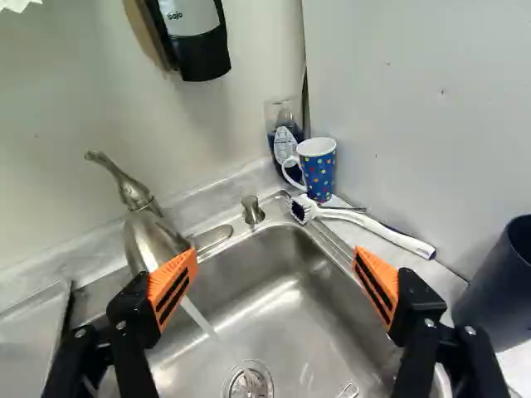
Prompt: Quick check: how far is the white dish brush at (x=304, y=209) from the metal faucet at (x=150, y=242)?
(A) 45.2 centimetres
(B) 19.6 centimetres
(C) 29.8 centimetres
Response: C

